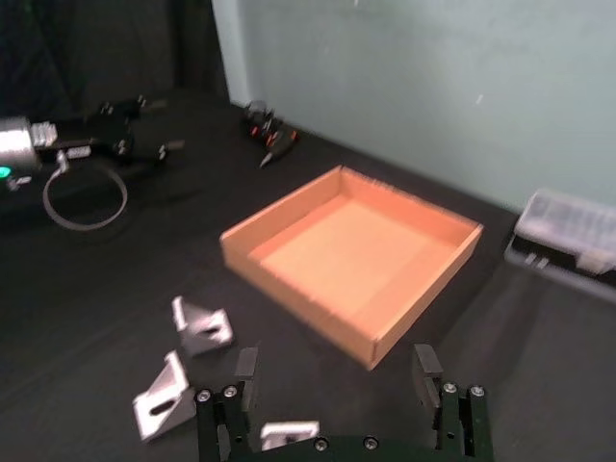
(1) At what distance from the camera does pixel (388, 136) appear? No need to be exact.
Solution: 93 centimetres.
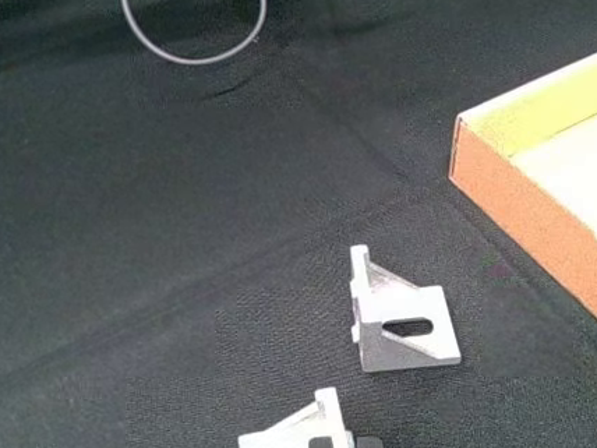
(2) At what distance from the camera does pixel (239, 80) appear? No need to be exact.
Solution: 36 centimetres.
